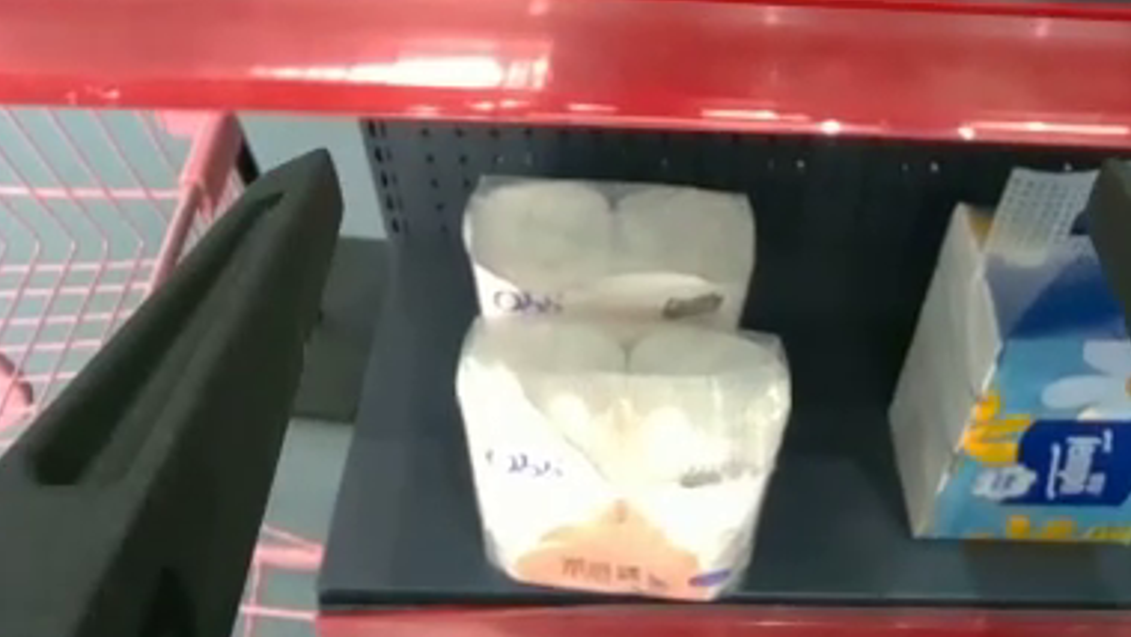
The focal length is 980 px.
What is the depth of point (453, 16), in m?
0.274
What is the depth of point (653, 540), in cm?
54.1
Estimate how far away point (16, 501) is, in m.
0.074
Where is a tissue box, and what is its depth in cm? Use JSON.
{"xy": [626, 415], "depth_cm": 49.6}
